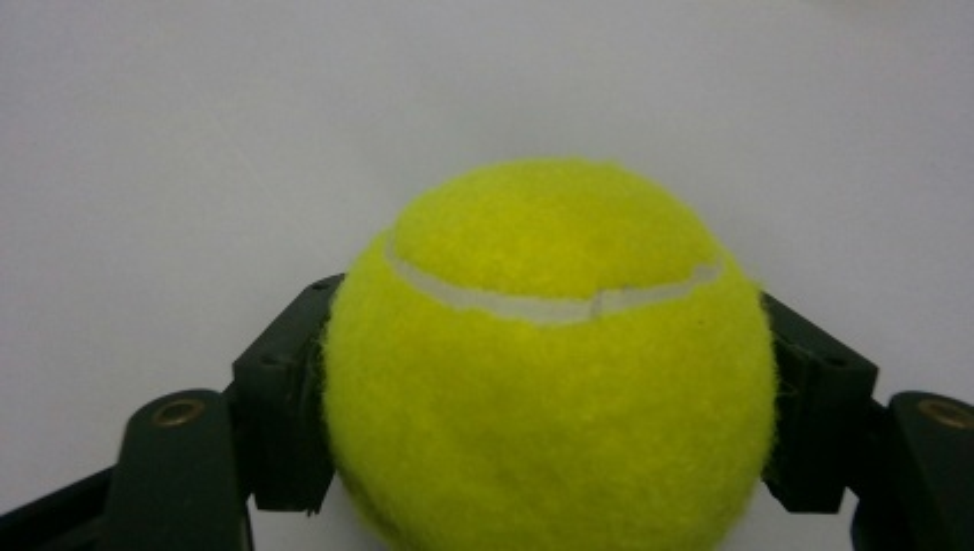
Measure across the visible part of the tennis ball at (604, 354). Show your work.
Physical span ≈ 5.9 cm
Endpoints: (325, 354), (770, 354)
Span in the image = 770 − 325 = 445 px
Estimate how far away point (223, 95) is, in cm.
13.7
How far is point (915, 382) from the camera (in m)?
0.114
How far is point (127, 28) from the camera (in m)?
0.145
